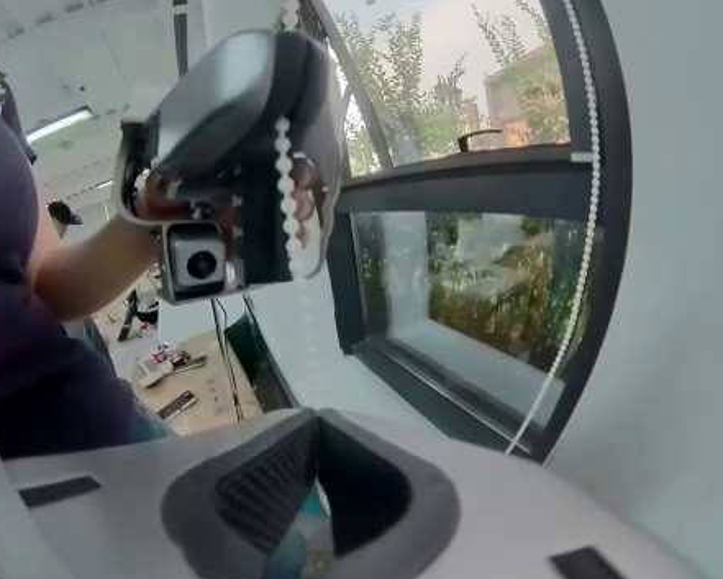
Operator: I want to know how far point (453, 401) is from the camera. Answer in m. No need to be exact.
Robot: 0.69 m
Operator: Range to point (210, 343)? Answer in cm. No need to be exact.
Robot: 97 cm
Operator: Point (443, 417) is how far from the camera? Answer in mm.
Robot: 653 mm
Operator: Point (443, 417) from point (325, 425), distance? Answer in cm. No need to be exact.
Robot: 68 cm
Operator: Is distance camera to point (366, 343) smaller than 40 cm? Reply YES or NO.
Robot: NO
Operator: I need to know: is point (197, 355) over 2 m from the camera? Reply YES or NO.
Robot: NO
